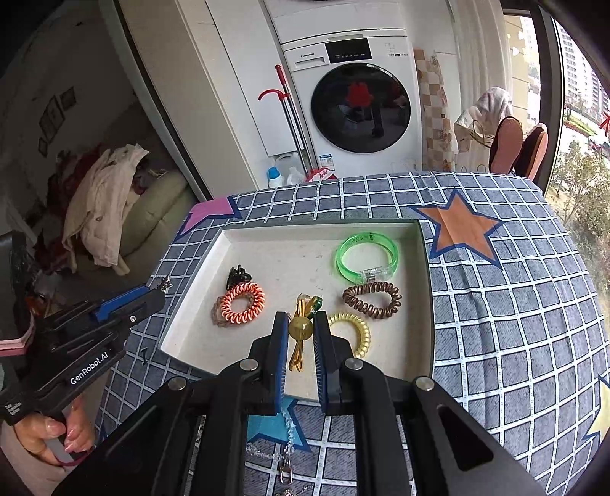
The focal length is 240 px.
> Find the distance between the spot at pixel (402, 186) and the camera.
35.3 cm
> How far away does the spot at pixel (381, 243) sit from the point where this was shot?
28.4 cm
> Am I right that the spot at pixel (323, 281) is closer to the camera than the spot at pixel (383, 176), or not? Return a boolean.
True
